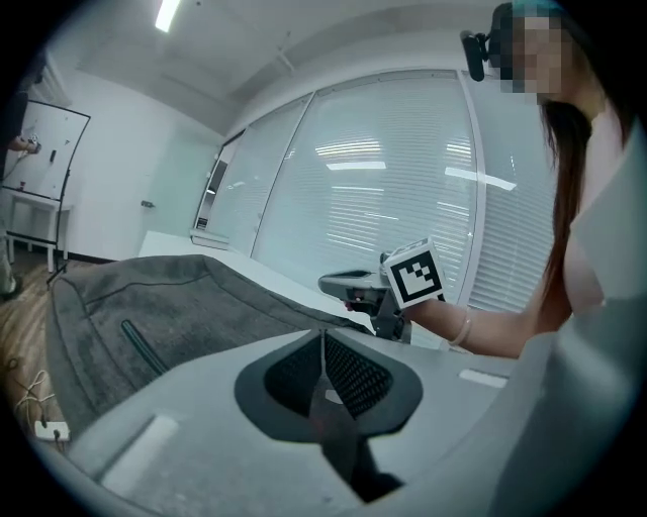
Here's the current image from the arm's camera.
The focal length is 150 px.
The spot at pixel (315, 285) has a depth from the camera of 27.6 in.
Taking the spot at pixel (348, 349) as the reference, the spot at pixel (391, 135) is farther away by 20.3 in.
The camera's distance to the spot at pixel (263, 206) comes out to 38.6 in.
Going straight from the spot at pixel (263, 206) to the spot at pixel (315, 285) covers 26.4 in.
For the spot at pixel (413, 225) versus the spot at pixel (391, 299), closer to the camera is the spot at pixel (391, 299).
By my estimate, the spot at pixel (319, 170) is 30.9 in from the camera.
